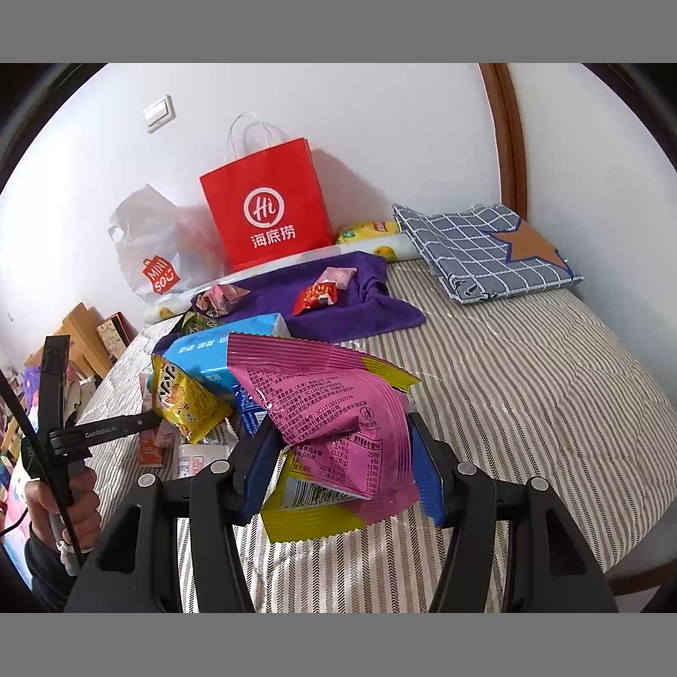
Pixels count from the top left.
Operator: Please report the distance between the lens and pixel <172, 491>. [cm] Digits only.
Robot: 6
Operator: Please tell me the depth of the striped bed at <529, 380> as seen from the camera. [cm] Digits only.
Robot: 20
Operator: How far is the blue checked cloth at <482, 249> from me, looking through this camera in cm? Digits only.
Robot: 37
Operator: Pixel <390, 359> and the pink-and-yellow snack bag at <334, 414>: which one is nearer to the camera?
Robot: pink-and-yellow snack bag at <334, 414>
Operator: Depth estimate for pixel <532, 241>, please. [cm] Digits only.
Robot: 35
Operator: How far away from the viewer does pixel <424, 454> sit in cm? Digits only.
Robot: 9
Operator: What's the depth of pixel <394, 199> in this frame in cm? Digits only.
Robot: 52
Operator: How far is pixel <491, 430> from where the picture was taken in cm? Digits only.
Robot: 17
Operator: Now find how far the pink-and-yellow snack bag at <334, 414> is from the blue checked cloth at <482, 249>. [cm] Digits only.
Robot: 41
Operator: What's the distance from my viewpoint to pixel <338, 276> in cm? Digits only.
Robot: 40
